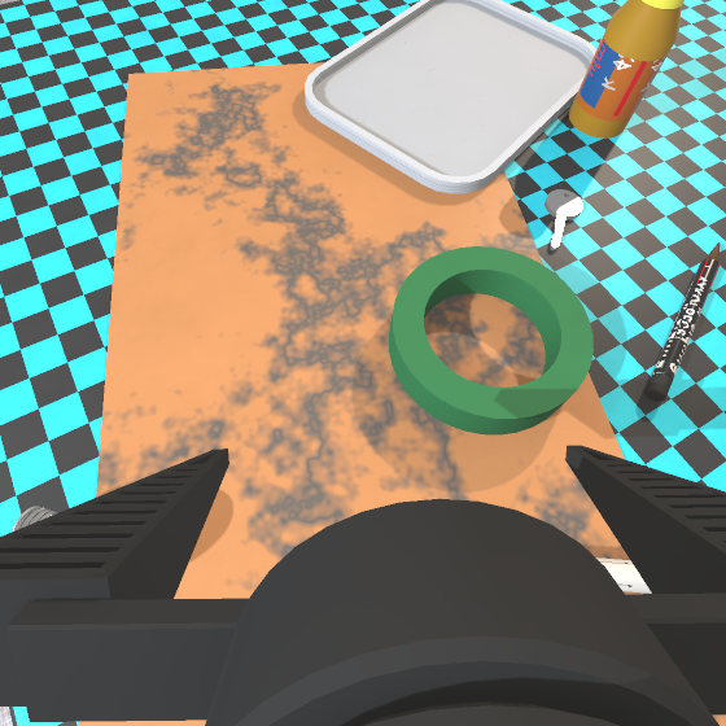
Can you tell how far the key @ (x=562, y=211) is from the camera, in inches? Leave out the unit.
13.5

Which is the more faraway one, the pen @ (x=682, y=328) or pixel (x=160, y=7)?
pixel (x=160, y=7)

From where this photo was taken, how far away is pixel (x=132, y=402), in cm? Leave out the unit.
26.8

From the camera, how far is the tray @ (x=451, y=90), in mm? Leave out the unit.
400

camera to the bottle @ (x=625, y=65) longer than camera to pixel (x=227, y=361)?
Yep

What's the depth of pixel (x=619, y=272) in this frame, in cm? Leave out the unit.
32.6

